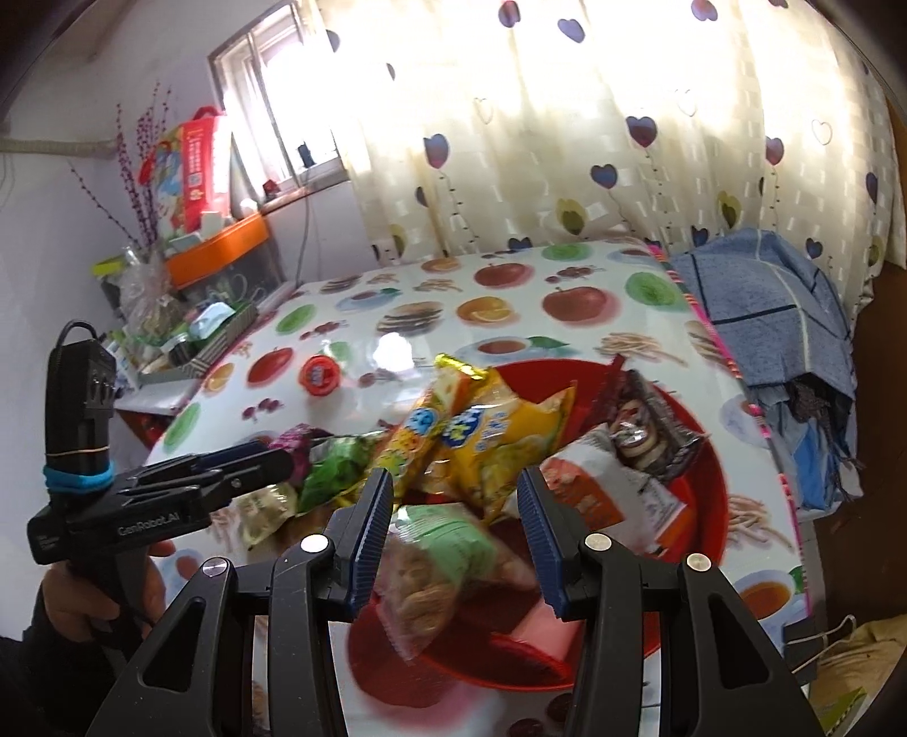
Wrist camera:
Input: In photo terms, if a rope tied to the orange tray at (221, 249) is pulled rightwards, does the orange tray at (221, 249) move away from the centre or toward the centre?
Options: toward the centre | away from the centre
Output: toward the centre
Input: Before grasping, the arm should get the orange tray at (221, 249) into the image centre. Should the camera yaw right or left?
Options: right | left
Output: left
